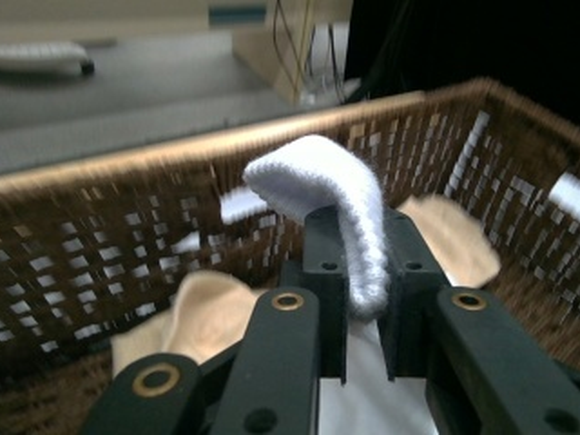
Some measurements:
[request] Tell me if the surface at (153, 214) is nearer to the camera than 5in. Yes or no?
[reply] no
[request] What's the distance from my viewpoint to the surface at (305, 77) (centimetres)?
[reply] about 170.7cm
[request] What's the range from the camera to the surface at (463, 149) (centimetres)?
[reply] about 33.0cm
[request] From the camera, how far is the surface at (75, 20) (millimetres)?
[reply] about 1150mm
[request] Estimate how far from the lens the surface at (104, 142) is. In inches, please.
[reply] about 54.8in
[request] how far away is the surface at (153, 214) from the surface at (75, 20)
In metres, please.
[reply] about 1.226m
